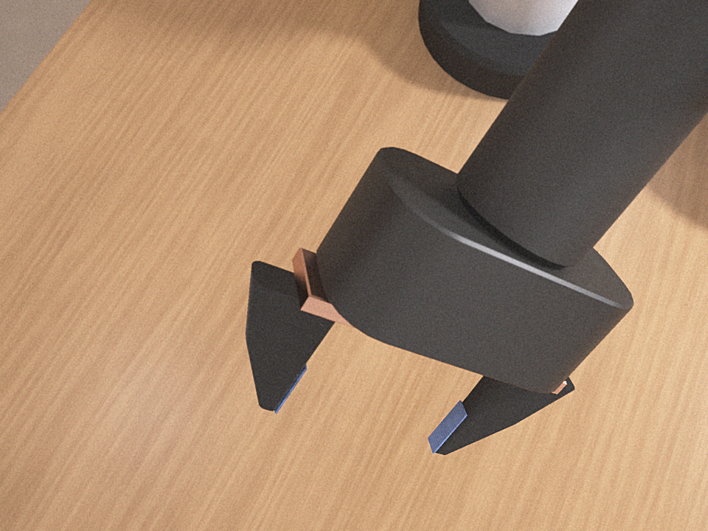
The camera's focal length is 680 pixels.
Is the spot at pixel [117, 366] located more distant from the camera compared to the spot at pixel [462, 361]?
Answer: yes
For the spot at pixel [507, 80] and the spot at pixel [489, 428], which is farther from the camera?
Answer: spot at pixel [507, 80]
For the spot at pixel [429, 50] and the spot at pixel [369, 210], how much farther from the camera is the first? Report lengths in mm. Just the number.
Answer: 300
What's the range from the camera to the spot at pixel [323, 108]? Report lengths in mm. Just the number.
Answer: 471
